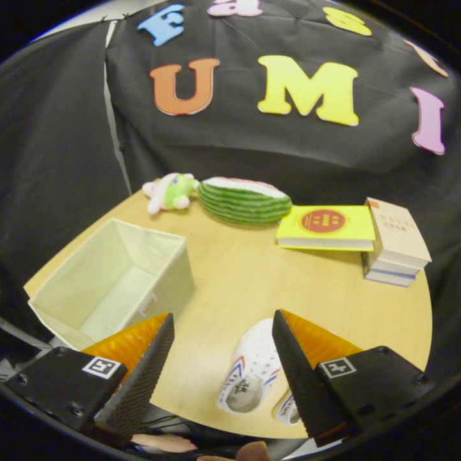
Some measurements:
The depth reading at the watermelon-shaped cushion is 55 cm.
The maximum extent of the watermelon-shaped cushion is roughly 28 cm.
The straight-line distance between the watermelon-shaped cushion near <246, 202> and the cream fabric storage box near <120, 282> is 40 cm.
